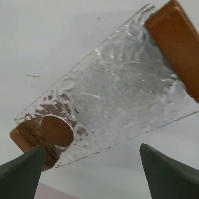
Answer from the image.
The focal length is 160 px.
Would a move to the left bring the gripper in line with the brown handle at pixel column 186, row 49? no
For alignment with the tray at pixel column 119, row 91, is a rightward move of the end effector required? yes
